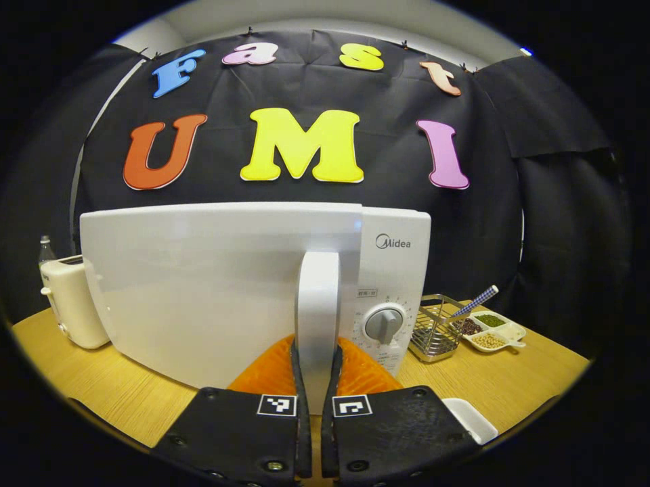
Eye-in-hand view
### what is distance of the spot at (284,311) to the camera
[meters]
Estimated at 0.136 m.

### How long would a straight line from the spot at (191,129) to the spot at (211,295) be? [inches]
Estimated: 26.7 in.

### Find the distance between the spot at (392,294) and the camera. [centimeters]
17.6 cm, roughly.

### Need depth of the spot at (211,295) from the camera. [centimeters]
13.5 cm or so.

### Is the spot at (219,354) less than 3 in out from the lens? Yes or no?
No.

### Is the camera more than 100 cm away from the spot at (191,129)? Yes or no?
No.

